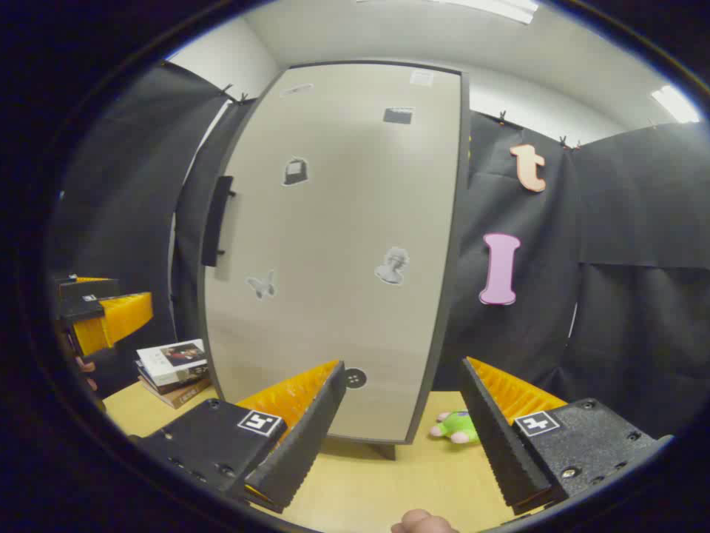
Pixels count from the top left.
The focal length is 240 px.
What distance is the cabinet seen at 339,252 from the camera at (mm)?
roughly 288 millimeters
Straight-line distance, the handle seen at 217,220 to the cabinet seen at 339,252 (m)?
roughly 0.199 meters
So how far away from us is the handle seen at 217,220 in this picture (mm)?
roughly 305 millimeters
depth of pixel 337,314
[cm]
roughly 28.7 centimeters
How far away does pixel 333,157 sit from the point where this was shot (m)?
roughly 0.291 meters
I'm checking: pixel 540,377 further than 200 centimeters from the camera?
nope
